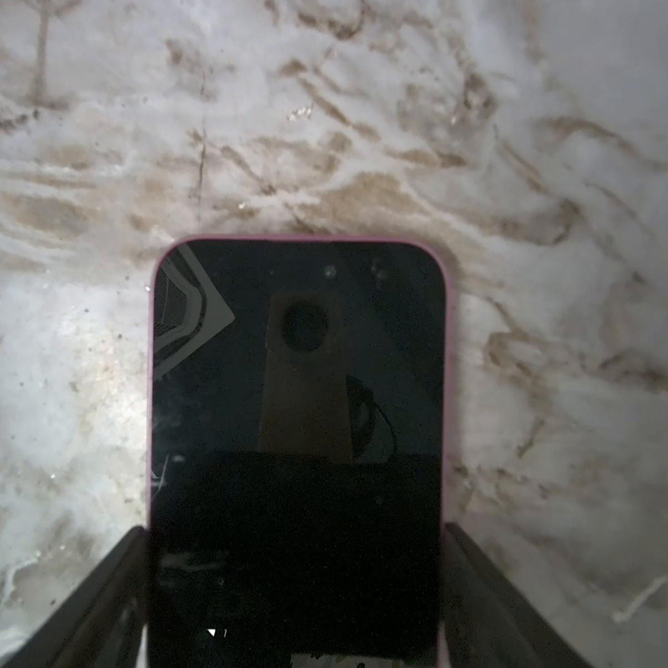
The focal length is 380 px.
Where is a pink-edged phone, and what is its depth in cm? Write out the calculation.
Pixel: (259, 594)
Edges: (150, 451), (441, 455)
Span in the image = √((441 − 150)² + (455 − 451)²) = 291 px
True span ≈ 7.1 cm
Depth = focal length × true span ÷ span in the image = 380 × 7.1 ÷ 291 = 9.3 cm
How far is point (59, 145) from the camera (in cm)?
10.7
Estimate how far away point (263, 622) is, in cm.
9.0
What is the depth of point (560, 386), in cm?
9.5
